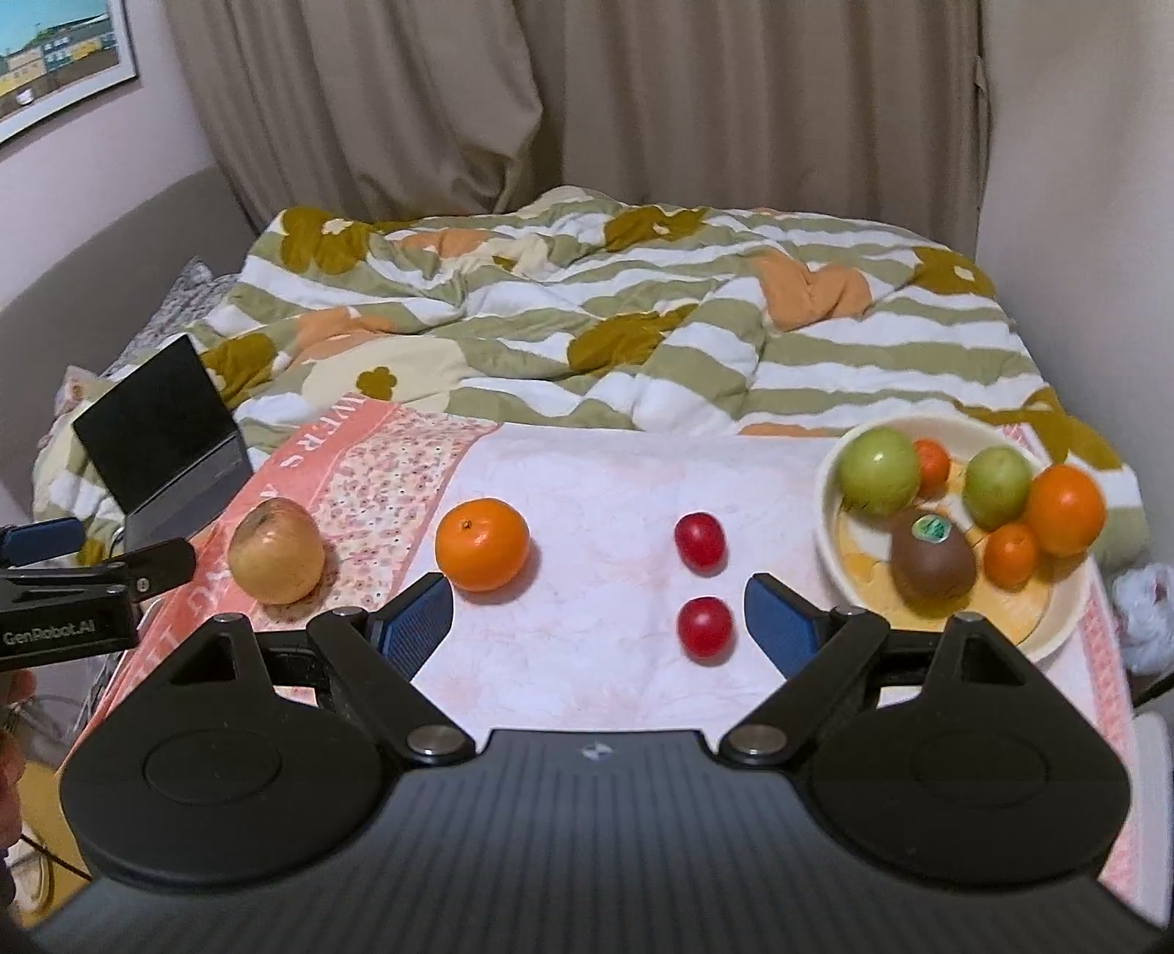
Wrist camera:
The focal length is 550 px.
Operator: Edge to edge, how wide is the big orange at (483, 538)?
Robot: Around 5.7 cm
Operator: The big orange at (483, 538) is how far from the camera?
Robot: Around 31.1 cm
